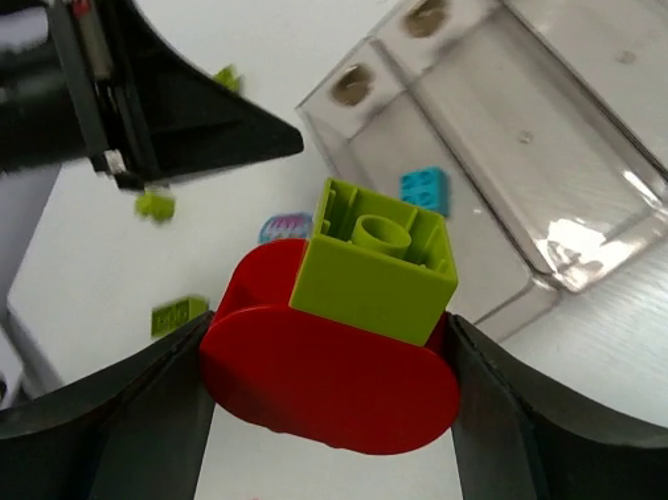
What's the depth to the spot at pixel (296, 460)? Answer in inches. 16.2 inches
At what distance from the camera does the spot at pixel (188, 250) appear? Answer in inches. 22.5 inches
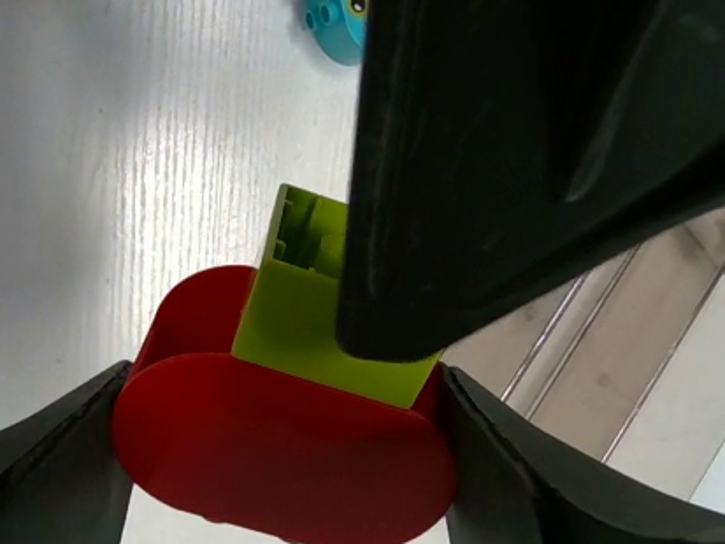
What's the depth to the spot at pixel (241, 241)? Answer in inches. 12.3 inches
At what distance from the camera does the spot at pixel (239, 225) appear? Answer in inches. 12.2 inches
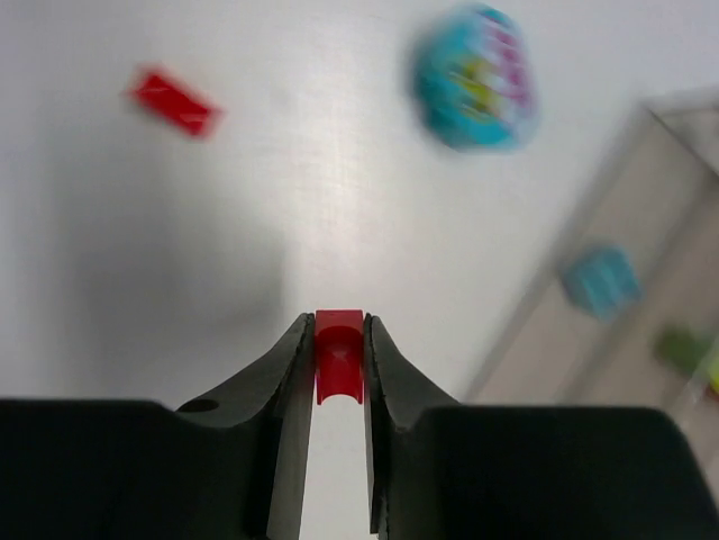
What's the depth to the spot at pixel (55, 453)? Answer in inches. 1.2 inches
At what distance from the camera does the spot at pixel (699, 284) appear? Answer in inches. 12.1 inches
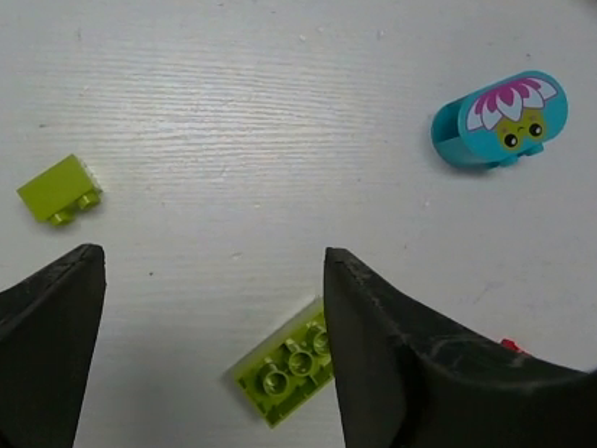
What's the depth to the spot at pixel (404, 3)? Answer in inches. 12.9 inches
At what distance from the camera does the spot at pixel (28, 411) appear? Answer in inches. 3.6 inches
